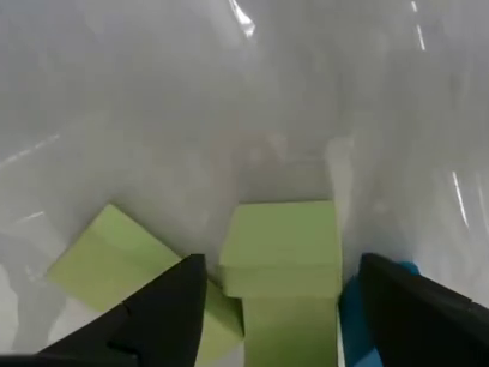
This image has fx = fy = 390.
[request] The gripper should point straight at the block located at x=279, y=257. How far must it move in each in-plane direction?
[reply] Left: 0.4 centimetres / up: 0.9 centimetres
